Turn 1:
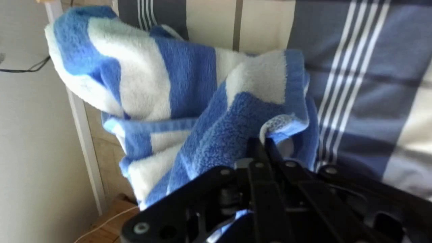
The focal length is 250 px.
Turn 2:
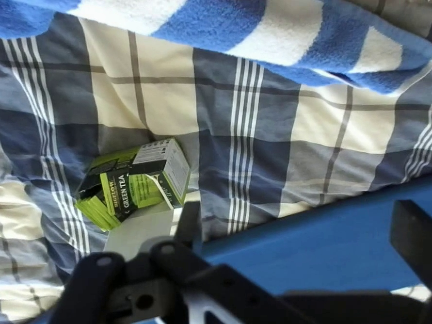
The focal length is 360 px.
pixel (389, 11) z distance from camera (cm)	42
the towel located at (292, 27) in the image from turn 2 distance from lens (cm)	36
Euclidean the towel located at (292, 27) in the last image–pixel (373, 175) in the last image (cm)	32
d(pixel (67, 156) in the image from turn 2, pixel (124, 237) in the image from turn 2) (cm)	15
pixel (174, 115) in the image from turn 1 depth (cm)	32
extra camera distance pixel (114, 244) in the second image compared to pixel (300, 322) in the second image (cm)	40
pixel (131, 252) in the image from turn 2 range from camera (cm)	44
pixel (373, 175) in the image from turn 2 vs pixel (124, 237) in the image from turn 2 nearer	pixel (124, 237) in the image from turn 2
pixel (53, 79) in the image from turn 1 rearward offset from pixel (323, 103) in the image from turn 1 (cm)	118
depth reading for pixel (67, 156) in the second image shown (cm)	52
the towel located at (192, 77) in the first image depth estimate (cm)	32
